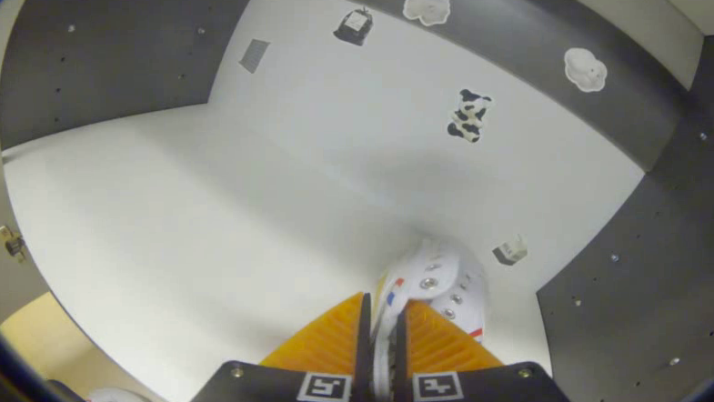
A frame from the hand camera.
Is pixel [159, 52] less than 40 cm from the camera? yes
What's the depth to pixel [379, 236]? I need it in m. About 0.29 m.
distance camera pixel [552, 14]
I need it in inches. Roughly 7 in.
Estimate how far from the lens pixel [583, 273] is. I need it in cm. Roughly 24 cm from the viewpoint.
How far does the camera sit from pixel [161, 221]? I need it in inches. Approximately 7 in.
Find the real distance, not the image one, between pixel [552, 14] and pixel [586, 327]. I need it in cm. Just about 36 cm.
